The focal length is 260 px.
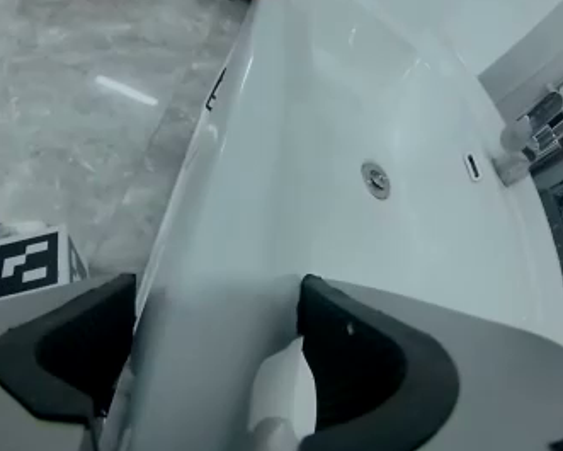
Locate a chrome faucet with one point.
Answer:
[557,106]

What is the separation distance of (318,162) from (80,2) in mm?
1577

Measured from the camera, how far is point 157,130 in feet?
2.804

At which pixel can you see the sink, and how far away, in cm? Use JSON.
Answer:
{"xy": [371, 97], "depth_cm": 48.3}

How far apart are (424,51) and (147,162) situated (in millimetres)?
886

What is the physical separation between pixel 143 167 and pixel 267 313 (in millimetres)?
879

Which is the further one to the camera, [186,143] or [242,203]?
[186,143]

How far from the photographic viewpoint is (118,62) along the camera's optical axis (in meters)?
0.815

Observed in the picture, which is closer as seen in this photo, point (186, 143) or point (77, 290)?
point (77, 290)

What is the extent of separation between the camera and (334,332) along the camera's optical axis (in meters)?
0.085

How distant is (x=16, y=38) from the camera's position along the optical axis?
0.540 m

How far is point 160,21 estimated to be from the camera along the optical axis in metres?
0.991

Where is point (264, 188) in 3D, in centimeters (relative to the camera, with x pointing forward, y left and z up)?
(10.0, 0.6, 1.4)

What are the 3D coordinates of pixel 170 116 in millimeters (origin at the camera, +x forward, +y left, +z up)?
(900, 435, 431)

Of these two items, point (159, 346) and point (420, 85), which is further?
point (420, 85)

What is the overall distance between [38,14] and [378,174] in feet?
5.310

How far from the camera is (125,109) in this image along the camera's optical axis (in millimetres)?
797

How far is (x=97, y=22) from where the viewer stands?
787mm

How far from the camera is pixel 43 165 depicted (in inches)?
23.66
